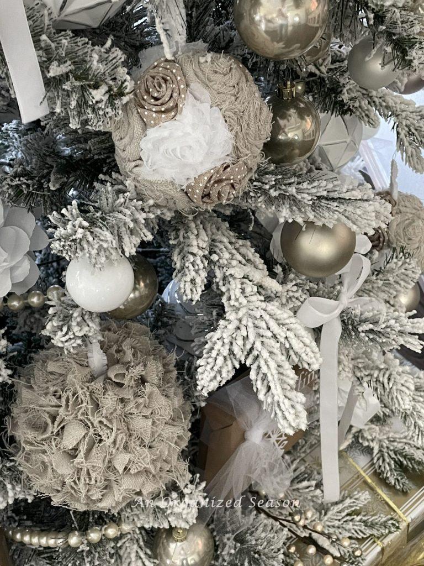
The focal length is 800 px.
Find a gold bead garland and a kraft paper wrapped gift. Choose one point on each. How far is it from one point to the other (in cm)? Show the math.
Gold bead garland: pixel (67, 536), depth ≈ 63.6 cm
Kraft paper wrapped gift: pixel (235, 432), depth ≈ 68.5 cm
Gap across the image ≈ 15.4 cm
Depth gap = 68.5 − 63.6 = 4.9 cm
Distance = √(gap across the image² + depth gap²) = √(15.4² + 4.9²) = 16.2 cm
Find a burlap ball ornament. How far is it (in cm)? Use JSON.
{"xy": [101, 423], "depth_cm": 56.6}
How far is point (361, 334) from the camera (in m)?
0.60
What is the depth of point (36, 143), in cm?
56.2
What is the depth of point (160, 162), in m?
0.49
